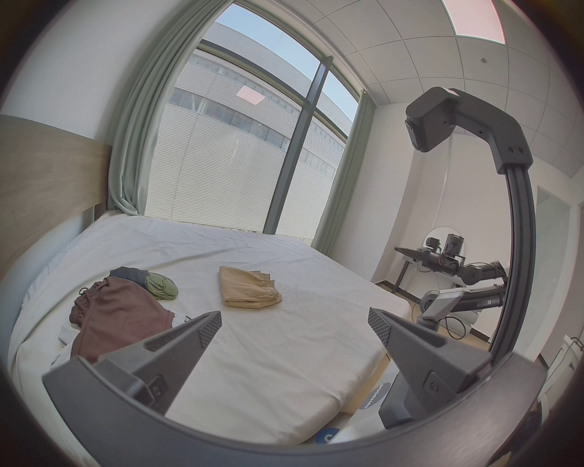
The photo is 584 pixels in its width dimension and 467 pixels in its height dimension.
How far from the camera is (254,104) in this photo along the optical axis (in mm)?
1303

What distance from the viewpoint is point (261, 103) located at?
1.338 metres

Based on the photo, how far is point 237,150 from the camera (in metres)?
1.402

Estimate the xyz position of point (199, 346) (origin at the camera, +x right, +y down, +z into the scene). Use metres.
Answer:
(-0.049, 0.060, 0.064)

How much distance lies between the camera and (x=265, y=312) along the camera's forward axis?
0.555 m

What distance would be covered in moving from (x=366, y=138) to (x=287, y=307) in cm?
264.0

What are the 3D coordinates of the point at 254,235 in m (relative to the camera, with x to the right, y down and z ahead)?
(-0.373, 0.014, 1.529)

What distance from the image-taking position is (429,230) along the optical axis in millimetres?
1965

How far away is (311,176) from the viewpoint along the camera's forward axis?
1947 mm

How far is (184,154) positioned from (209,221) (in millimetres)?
671

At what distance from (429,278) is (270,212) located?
2.550 meters

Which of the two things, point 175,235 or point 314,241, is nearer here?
point 175,235

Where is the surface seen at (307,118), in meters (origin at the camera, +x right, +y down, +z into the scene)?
(0.188, -1.346, 1.576)

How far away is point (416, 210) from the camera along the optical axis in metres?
2.132

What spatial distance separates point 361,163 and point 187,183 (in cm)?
233.2

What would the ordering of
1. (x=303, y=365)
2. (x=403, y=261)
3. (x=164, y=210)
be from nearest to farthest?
1. (x=303, y=365)
2. (x=164, y=210)
3. (x=403, y=261)

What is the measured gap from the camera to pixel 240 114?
127.1 cm

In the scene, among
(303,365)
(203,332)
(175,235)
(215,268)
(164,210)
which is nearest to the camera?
(203,332)

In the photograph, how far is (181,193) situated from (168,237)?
23.54 inches

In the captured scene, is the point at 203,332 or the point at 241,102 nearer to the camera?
the point at 203,332

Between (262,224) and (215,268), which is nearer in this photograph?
(215,268)

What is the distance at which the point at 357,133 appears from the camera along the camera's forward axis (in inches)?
77.88

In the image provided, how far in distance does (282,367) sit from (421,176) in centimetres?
310.7
